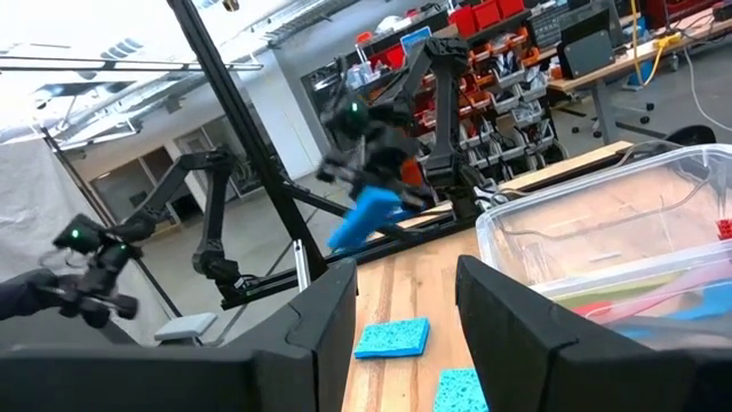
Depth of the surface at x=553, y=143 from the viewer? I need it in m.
2.21
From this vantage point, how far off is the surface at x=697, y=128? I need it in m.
0.65
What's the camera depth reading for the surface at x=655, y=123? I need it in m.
2.79
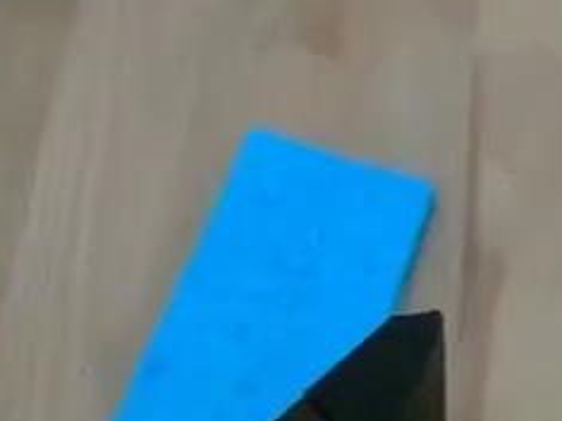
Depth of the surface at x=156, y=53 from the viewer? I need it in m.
0.28
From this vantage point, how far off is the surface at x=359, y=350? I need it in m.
0.09
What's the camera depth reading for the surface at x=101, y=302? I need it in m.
0.25
